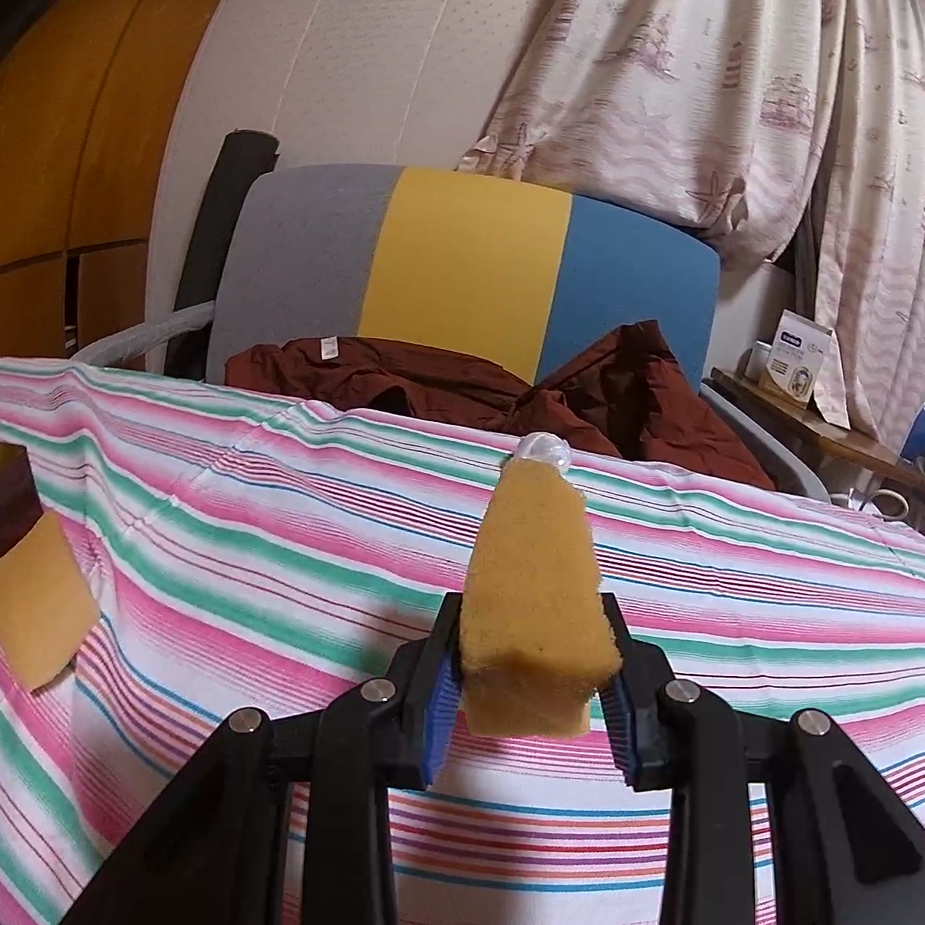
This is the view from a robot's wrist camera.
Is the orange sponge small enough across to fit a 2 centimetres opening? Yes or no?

no

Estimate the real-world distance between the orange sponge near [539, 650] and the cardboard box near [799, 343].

122.1 centimetres

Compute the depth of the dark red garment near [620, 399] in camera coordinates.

77.5 centimetres

